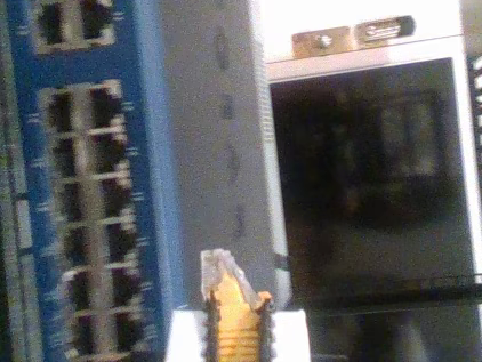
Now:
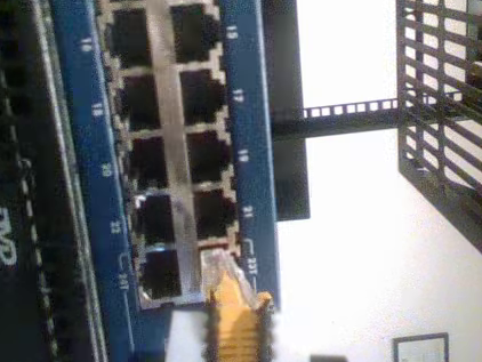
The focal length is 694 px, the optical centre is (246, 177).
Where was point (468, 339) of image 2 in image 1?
out of view
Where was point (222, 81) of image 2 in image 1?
[126, 186]
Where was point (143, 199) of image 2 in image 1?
[72, 273]
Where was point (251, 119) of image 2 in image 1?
[147, 213]
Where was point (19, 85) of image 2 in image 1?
out of view
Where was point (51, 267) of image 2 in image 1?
out of view
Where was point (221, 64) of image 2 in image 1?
[124, 174]
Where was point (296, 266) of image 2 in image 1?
out of view
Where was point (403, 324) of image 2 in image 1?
out of view
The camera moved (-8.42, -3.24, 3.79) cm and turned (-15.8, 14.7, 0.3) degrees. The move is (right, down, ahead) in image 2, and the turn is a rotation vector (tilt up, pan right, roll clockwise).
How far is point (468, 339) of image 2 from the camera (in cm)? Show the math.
Same point in image 1: out of view, so can't triangulate
Depth ≈ 321.5 cm
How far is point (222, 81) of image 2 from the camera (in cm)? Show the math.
Same point in image 1: (126, 186)
Lens distortion: small
Corrected for the turn = (126, 186) rotated by (15.8, -14.7, -0.3) degrees = (-81, -17)
Shift in x = -81 − 222 = -303 px
Pixels from centre = -81 − 246 = -327 px
Depth = (focal length × move right − pixels from centre × move ahead) / shift = (694 × (-8.42) − (-327) × 3.79) / (-303) = (-5843.48 − (-1239.33)) / (-303) = -4604.15 / (-303) = 15.2 cm
